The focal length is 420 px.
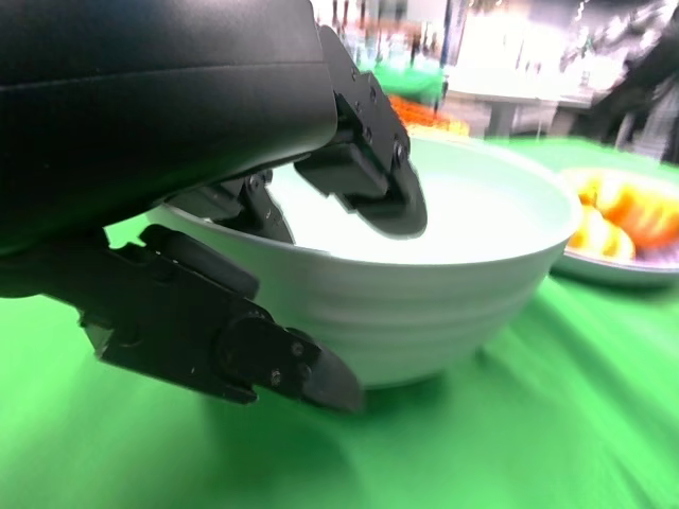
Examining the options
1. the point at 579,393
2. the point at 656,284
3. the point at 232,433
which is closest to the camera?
the point at 232,433

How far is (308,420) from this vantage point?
0.604 ft

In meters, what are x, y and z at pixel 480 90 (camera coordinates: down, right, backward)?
(-0.505, 0.410, -1.272)

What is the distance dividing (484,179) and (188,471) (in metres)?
0.19

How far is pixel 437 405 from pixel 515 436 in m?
0.04

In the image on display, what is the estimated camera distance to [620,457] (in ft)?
0.59

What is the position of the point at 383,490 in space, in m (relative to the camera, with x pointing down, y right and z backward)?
(0.090, 0.014, -0.158)

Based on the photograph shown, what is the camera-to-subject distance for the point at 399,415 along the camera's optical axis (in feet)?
0.63

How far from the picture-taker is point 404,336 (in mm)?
138

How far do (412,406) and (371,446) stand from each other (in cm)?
3.1

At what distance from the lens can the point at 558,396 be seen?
21.1 centimetres

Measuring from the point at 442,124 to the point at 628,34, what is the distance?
2.33m

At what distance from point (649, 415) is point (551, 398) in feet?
0.16

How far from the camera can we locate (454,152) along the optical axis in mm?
229

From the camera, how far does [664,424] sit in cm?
20.0

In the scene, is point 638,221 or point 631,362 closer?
point 631,362

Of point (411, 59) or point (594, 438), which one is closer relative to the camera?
point (594, 438)

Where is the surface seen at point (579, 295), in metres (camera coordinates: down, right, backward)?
(0.030, 0.171, -0.303)

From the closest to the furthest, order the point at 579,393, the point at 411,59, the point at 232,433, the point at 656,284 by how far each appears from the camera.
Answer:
the point at 232,433, the point at 579,393, the point at 656,284, the point at 411,59

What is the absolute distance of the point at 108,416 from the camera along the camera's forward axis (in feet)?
0.58

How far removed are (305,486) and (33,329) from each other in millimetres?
168

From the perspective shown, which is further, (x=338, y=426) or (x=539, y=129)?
(x=539, y=129)

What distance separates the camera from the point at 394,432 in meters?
0.18
